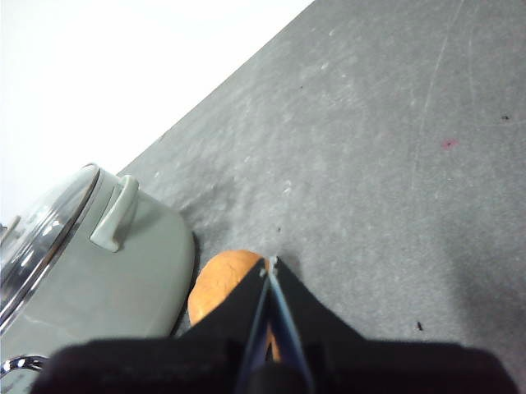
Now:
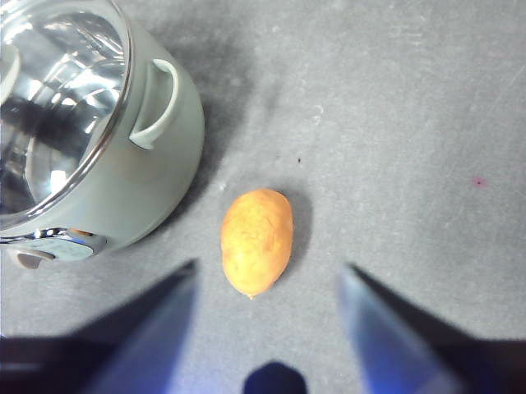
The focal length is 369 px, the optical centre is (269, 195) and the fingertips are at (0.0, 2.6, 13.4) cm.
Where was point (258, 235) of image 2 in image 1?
[218, 282]
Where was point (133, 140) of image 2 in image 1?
[93, 240]
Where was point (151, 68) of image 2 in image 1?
[116, 188]
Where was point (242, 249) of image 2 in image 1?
[201, 304]
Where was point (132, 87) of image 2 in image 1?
[96, 198]
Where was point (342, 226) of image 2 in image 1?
[331, 261]
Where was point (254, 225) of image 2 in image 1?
[214, 276]
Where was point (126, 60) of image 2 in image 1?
[90, 183]
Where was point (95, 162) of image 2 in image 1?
[46, 274]
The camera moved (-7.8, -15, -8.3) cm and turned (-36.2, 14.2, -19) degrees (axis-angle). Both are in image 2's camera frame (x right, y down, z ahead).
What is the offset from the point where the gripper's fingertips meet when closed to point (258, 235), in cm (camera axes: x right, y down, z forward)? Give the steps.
Same point in image 1: (218, 282)
Lens distortion: small
With the camera's turn undone = (218, 282) rotated by (36.2, -14.2, 19) degrees = (123, -4)
Disparity in y = -4 - 235 = -239 px
Pixels from centre = -4 - 195 = -199 px
Depth = (focal length * move down - pixels from centre * move ahead) / disparity = (369 * (-15) - (-199) * (-8.3)) / (-239) = (-5535 - 1651.7) / (-239) = -7186.7 / (-239) = 30.1 cm
Right of the camera = (x - centre x) * depth / focal length = (258 - 269) * 30.1 / 369 = -0.9 cm
Down from the camera = (y - centre y) * depth / focal length = (235 - 195) * 30.1 / 369 = 3.3 cm
Offset = (right, down, depth) - fingertips = (-0.9, 3.3, 30.1) - (0.0, 2.6, 13.4) = (-0.9, 0.7, 16.7) cm
Between the fingers? no
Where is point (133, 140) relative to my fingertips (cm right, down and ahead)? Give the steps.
Same point in image 1: (93, 240)
Lens distortion: small
With the camera's turn undone = (93, 240) rotated by (36.2, -14.2, 19) degrees = (-56, -141)
Disparity in y = -141 - 140 = -281 px
Pixels from centre = -141 - 195 = -336 px
Depth = (focal length * move down - pixels from centre * move ahead) / disparity = (369 * (-15) - (-336) * (-8.3)) / (-281) = (-5535 - 2788.8) / (-281) = -8323.8 / (-281) = 29.6 cm
Right of the camera = (x - centre x) * depth / focal length = (133 - 269) * 29.6 / 369 = -10.9 cm
Down from the camera = (y - centre y) * depth / focal length = (140 - 195) * 29.6 / 369 = -4.4 cm
Offset = (right, down, depth) - fingertips = (-10.9, -4.4, 29.6) - (0.0, 2.6, 13.4) = (-10.9, -7.0, 16.2) cm
Between the fingers? no
